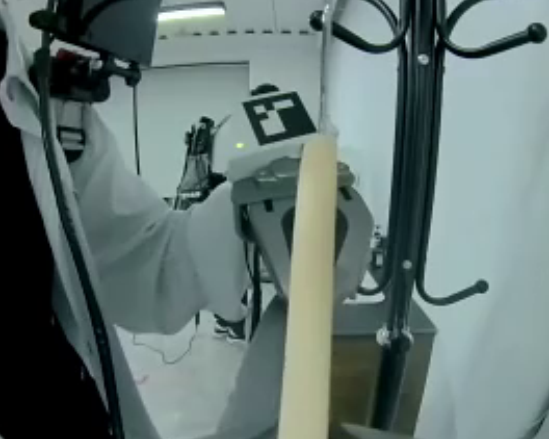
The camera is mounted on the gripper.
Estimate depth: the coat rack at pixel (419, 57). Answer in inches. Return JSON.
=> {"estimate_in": 12.8}
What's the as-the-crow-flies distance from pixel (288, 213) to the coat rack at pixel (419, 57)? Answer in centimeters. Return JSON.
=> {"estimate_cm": 24.4}
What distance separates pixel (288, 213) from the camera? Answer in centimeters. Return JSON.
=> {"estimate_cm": 26.7}
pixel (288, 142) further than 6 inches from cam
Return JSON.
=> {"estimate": true}
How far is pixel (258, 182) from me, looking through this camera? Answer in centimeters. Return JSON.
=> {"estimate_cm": 27.7}
